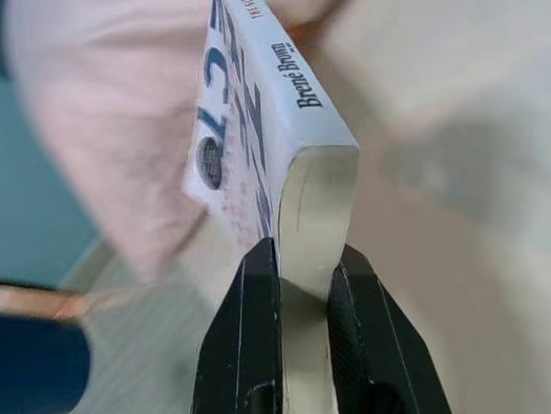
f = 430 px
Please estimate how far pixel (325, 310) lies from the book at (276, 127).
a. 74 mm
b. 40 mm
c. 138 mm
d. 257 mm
b

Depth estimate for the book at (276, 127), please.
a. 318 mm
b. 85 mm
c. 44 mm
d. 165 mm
b

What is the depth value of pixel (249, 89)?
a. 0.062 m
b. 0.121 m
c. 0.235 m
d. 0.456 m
b

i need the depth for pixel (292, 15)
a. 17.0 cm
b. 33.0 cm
b

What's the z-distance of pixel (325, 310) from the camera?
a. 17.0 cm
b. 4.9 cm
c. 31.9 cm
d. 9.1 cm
d

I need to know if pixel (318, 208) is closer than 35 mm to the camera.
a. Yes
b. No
b

